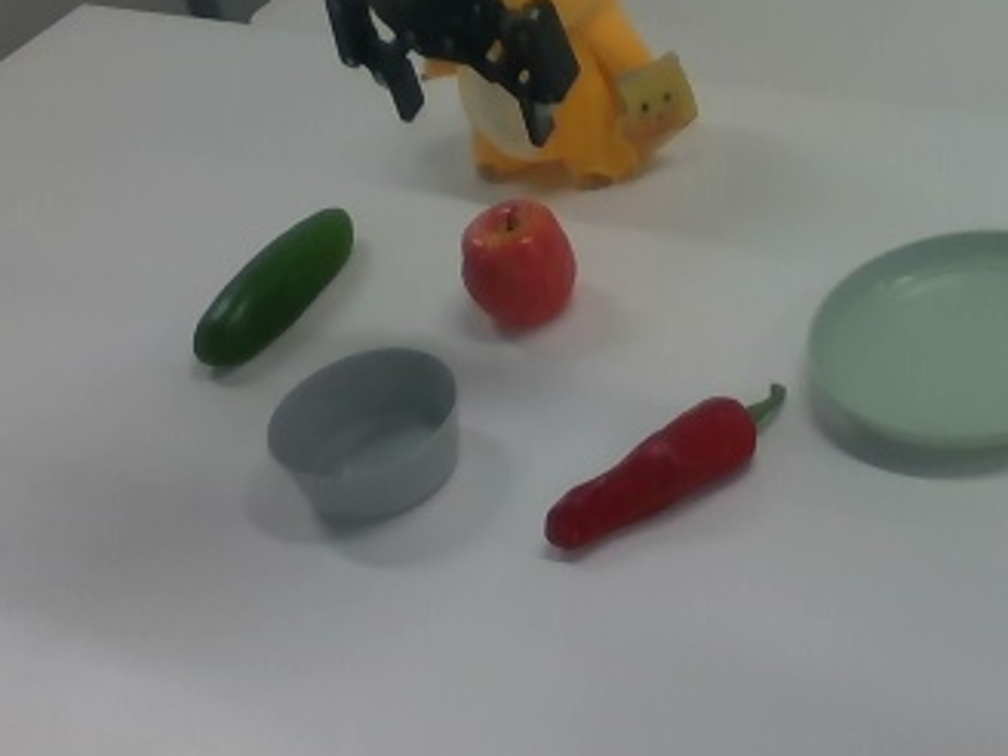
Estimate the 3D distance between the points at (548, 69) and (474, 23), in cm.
4.9
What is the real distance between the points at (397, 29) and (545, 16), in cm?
9.6
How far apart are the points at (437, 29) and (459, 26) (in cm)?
1.6
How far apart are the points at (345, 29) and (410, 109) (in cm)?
7.3
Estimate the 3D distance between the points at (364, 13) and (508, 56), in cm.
9.3
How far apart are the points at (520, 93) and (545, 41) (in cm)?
4.4
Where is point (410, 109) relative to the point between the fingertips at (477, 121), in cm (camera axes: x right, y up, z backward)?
-4.3, 0.8, -0.7
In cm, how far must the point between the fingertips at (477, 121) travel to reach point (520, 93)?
6.9
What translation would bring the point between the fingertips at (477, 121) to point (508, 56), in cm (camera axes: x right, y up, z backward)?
2.5, 3.6, 6.2
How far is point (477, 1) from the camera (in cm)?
105.2
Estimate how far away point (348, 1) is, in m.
1.099
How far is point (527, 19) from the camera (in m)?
1.053
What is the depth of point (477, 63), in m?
1.081
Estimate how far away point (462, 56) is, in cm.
108.1
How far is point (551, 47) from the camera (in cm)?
107.0
